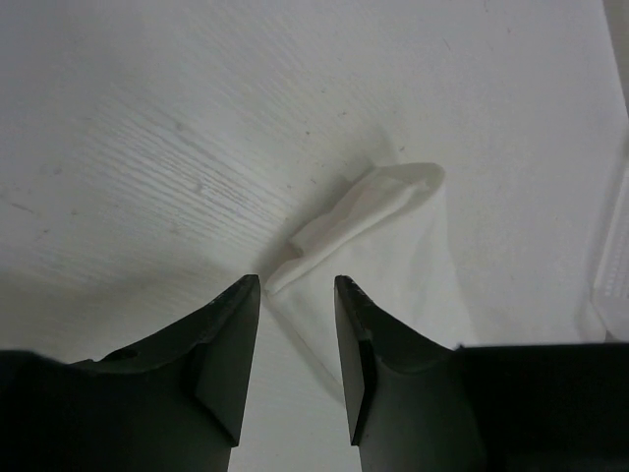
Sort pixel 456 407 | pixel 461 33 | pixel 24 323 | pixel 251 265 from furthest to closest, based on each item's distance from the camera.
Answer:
pixel 461 33, pixel 251 265, pixel 24 323, pixel 456 407

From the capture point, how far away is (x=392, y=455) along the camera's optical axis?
0.213 feet

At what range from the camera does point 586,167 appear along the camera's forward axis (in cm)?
49.9

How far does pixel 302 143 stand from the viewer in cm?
19.3

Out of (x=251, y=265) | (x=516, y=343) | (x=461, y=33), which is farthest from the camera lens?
(x=516, y=343)

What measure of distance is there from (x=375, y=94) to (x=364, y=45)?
2.7 cm

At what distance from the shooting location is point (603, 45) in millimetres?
481

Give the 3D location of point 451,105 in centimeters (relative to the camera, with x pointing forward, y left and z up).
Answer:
(27.6, -10.4, 9.8)

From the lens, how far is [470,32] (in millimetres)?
280

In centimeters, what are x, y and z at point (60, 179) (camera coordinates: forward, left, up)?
(12.9, 8.4, 2.1)

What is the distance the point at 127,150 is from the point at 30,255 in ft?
0.16

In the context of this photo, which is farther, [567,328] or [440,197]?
[567,328]

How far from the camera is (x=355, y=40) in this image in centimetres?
20.7

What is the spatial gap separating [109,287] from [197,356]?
87 mm

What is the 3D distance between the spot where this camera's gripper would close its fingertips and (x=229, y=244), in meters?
0.04

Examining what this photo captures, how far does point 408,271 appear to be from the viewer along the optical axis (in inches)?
9.43

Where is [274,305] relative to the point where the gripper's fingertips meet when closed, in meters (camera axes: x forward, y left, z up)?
(0.043, 0.012, -0.015)

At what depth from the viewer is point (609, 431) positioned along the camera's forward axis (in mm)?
29

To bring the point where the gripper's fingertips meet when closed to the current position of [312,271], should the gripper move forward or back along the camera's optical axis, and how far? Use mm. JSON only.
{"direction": "forward", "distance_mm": 44}

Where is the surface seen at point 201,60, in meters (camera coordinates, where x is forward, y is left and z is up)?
(0.155, 0.043, 0.074)

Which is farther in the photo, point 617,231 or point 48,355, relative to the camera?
point 617,231

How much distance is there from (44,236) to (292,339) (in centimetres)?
12.4

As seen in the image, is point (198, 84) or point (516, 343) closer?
point (198, 84)

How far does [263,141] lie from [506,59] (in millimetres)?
259

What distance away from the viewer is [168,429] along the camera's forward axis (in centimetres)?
6.1

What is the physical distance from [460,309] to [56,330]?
0.28 meters

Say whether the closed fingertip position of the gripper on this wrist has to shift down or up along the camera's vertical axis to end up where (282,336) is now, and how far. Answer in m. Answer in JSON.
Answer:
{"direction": "down", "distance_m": 0.033}
